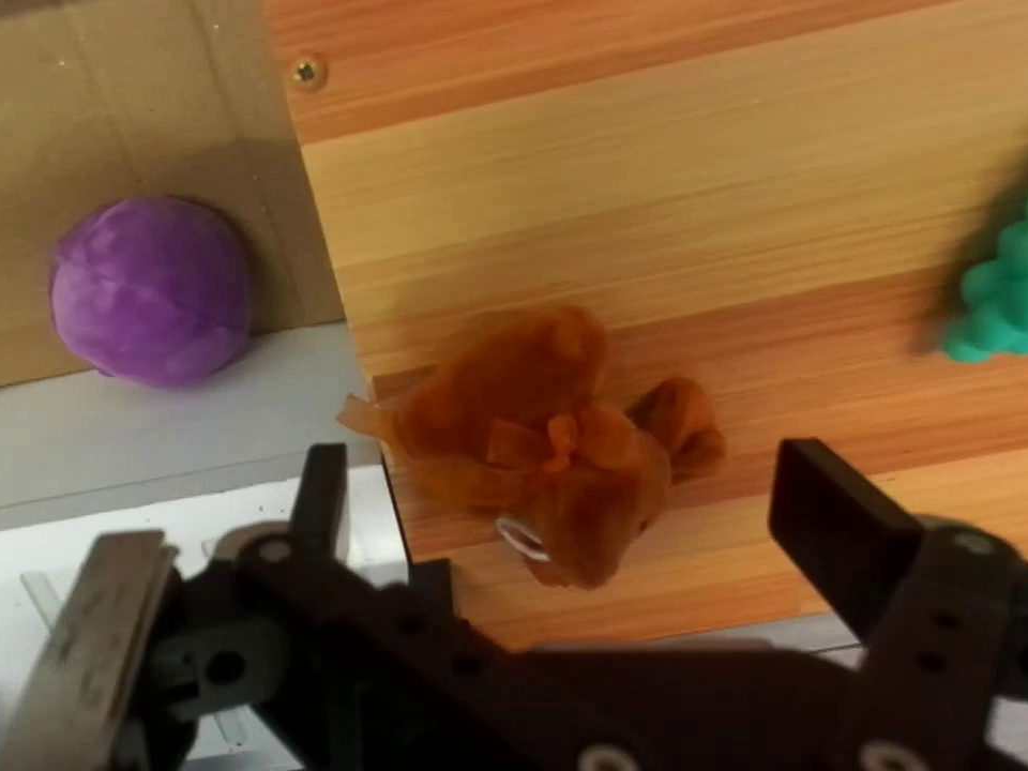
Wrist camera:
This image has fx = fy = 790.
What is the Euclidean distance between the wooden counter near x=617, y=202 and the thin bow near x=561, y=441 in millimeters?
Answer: 58 millimetres
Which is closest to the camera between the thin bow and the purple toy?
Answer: The thin bow
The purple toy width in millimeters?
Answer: 64 millimetres
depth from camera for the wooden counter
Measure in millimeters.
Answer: 184 millimetres
